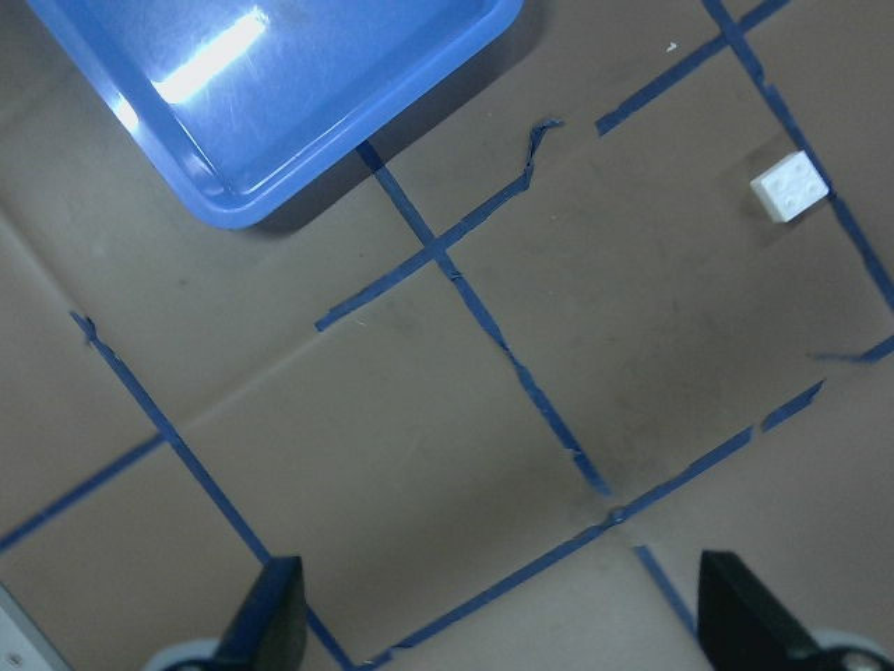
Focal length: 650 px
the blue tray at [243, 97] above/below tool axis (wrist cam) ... Up: 7 inches.
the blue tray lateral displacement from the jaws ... Left: 6 inches.
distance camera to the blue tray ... 17 inches.
